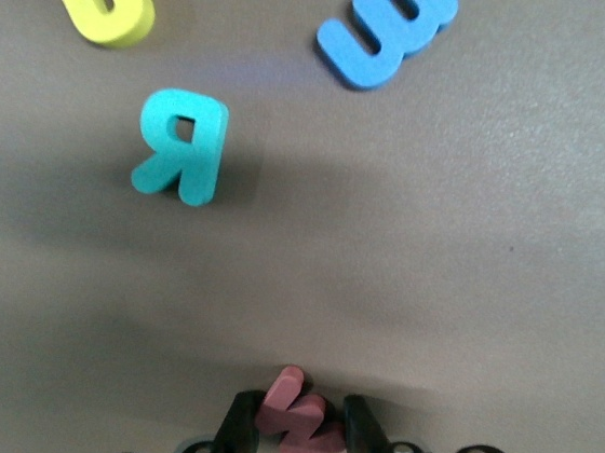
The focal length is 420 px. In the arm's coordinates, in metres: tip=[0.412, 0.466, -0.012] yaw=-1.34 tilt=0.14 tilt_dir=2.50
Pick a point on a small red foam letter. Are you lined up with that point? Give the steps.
Small red foam letter: at (297, 420)
Spot straight below the gripper: (303, 412)
Offset right in the picture ≈ 0.001 m
Offset up in the picture ≈ 0.008 m
Picture right, in the arm's axes = (cos(yaw), sin(yaw)) = (cos(-1.34), sin(-1.34)) = (0.229, -0.973)
Picture up, in the arm's axes = (-sin(yaw), cos(yaw)) = (0.973, 0.229)
Move = offset right × picture right + offset up × picture up = 0.001 × (0.229, -0.973) + 0.008 × (0.973, 0.229) = (0.008, 0.001) m
New position = tip + move = (0.412, 0.466) + (0.008, 0.001) = (0.420, 0.467) m
Distance to move = √(0.008² + 0.001²) = 0.008 m
Lined up (within 0.02 m)? 0.008 < 0.02, so yes
